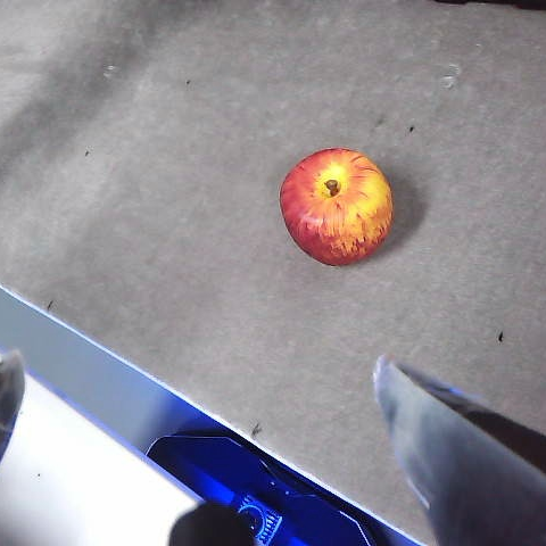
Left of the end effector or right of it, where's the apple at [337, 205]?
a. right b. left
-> a. right
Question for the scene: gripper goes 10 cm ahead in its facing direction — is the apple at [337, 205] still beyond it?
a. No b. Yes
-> b. Yes
